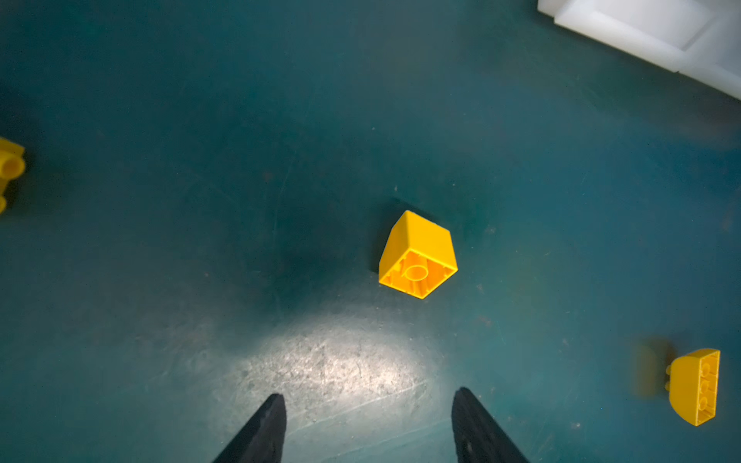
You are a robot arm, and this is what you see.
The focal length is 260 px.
Input: By how much should the gripper move forward to bring its tips level with the larger yellow lego at (418, 264)?
A. 0.099 m B. 0.061 m
Output: B.
Input: Tell me whether the hand should shift up or down, as the wrist camera sees it, to point at the larger yellow lego at (418, 264).
A. up B. down
Output: A.
Input: Looking at the image, does the larger yellow lego at (418, 264) sit to the right of the end effector?
A. No B. Yes
Output: B.
